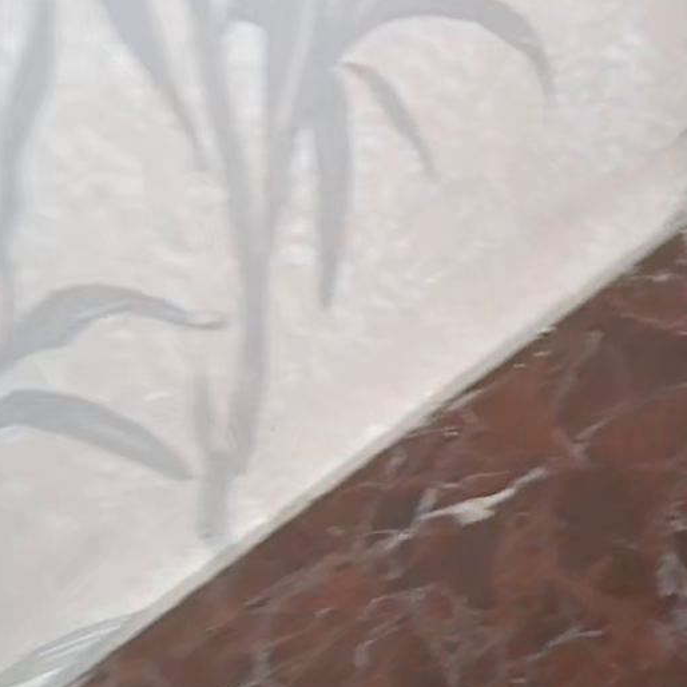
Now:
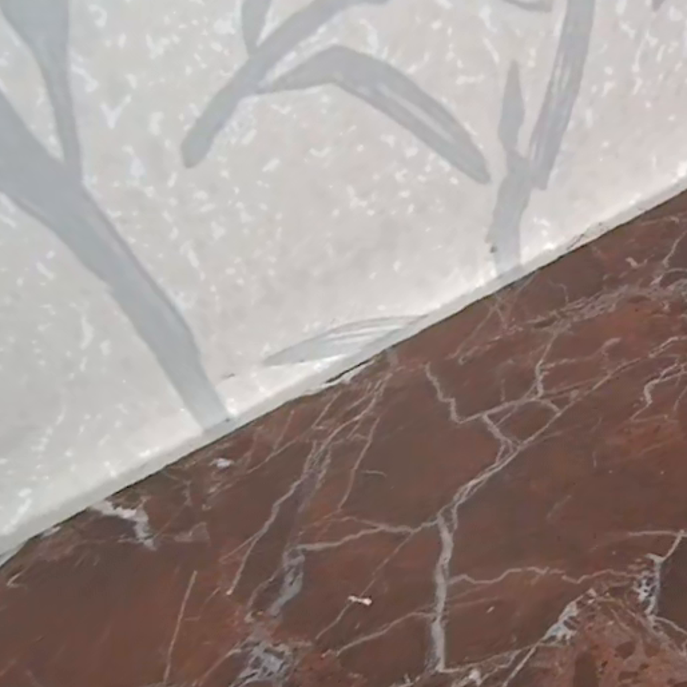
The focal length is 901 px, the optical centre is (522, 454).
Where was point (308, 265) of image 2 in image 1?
[11, 591]
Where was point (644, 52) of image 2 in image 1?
[319, 346]
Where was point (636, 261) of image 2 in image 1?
[338, 529]
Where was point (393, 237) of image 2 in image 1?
[100, 546]
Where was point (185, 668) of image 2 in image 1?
out of view
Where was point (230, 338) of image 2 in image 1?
out of view
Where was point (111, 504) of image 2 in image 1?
out of view
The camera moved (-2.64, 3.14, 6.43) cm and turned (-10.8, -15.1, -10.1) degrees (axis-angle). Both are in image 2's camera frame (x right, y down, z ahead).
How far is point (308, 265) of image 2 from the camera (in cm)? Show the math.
Match in image 1: (11, 591)
Lens distortion: small, but non-square pixels can throw off triangulation
Depth ≈ 52.5 cm
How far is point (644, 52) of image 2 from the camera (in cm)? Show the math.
Match in image 1: (319, 346)
Lens distortion: small, but non-square pixels can throw off triangulation
Depth ≈ 54.0 cm
